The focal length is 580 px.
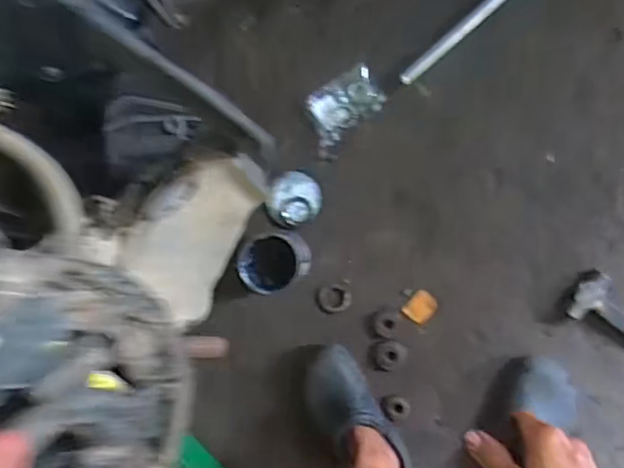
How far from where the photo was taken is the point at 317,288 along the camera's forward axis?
100.9 cm

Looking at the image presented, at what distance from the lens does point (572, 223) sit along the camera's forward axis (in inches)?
37.05

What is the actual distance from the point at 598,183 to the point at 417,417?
49.3cm

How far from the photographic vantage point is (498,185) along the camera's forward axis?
949mm

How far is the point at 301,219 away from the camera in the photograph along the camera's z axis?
3.319 feet

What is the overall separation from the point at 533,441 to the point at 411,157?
60.2 centimetres

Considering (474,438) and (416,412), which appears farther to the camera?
(416,412)

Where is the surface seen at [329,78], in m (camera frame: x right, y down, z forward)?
(0.031, -0.274, 1.017)

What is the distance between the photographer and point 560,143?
934mm

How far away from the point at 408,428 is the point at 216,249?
48.6 centimetres

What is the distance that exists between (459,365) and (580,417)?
0.686 ft

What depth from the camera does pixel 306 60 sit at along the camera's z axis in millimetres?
1030

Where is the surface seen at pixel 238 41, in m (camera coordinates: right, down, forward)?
(-0.132, -0.343, 1.029)

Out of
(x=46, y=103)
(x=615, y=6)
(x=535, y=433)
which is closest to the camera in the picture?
(x=535, y=433)

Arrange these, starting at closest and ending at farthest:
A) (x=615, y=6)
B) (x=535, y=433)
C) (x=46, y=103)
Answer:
(x=535, y=433)
(x=46, y=103)
(x=615, y=6)

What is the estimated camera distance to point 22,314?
0.20 metres

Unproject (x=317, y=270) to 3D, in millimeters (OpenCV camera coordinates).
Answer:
(9, 63, 1011)

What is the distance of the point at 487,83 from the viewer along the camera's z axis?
3.033ft

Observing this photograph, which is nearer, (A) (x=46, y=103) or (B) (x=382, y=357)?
(A) (x=46, y=103)

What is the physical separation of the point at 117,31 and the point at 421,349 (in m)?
0.79

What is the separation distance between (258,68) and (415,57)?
281mm

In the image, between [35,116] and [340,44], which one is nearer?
[35,116]

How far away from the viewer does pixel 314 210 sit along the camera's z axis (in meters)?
1.01
